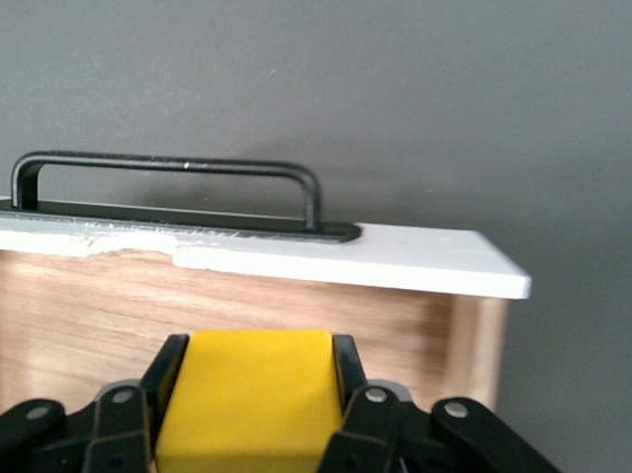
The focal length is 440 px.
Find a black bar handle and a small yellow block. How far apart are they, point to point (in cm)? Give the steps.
Black bar handle: pixel (24, 176), depth ≈ 21.9 cm
Small yellow block: pixel (252, 411), depth ≈ 11.7 cm
Offset across the image ≈ 14.1 cm
Depth offset = 21.9 - 11.7 = 10.2 cm
Total distance = √(offset across the image² + depth offset²) = √(14.1² + 10.2²) = 17.4 cm
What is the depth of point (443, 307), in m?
0.23
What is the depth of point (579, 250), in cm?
32.9
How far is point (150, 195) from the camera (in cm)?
37.6
